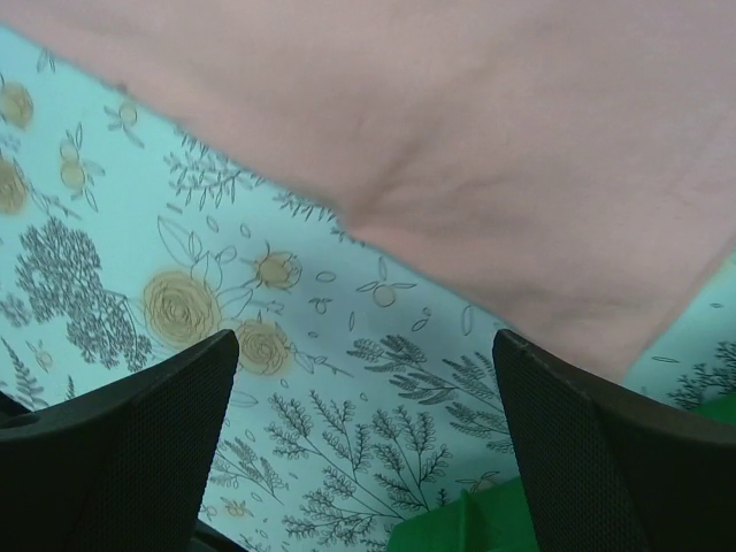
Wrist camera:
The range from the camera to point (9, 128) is 0.203 metres.
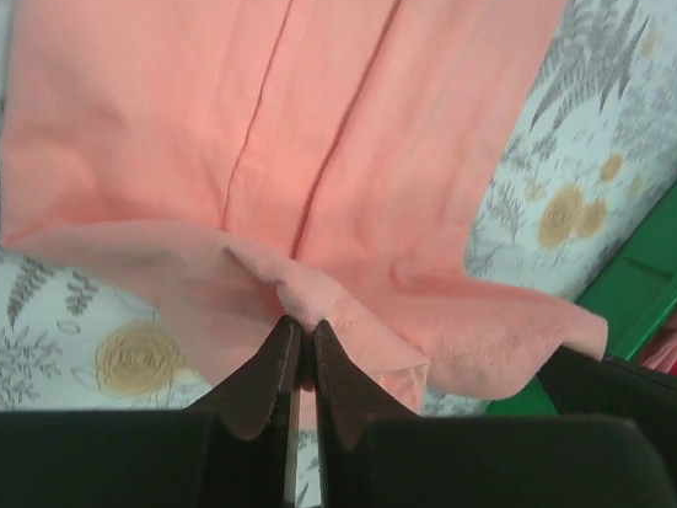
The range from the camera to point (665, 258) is 0.378 metres.
